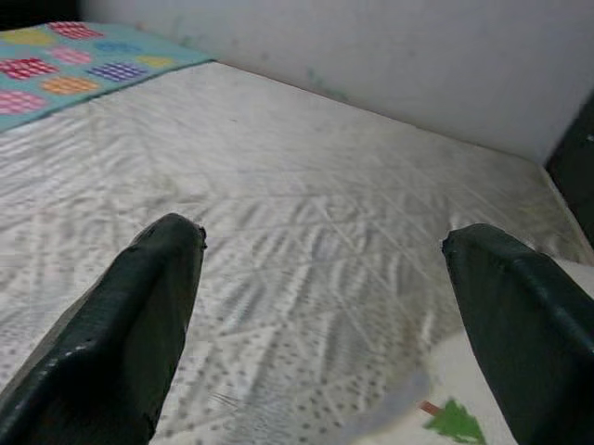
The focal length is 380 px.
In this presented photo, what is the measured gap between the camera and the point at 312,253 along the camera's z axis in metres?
0.632

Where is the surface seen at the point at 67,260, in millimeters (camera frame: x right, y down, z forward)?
(-311, 54, 514)

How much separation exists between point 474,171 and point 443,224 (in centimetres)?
33.5

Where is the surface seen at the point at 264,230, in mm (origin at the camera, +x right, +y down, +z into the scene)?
(-57, 17, 653)

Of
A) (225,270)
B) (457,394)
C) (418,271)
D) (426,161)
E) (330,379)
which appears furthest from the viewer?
(426,161)

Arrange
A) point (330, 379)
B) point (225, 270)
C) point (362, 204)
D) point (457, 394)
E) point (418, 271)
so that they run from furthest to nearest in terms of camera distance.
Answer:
point (362, 204), point (418, 271), point (225, 270), point (330, 379), point (457, 394)

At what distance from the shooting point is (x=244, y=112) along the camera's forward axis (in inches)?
41.21

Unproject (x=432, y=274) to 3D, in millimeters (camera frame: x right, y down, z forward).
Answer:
(232, 93, 656)

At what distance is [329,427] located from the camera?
0.410 m

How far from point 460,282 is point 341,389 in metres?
0.396

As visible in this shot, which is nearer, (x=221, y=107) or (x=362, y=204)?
(x=362, y=204)

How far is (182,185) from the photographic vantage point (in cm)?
71.1

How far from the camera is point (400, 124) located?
122.6 centimetres

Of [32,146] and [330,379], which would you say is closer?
[330,379]

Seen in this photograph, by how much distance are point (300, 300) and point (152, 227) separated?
1.555 feet

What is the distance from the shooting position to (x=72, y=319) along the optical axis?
58 mm

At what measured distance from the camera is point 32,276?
484 mm

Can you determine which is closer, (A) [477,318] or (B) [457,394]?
(A) [477,318]

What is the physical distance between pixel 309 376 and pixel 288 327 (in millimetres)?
72

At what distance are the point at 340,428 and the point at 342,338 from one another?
119 millimetres

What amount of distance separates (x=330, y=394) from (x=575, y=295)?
419 mm

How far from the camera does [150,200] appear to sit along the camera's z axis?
0.656 metres

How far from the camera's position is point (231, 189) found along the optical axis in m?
0.732
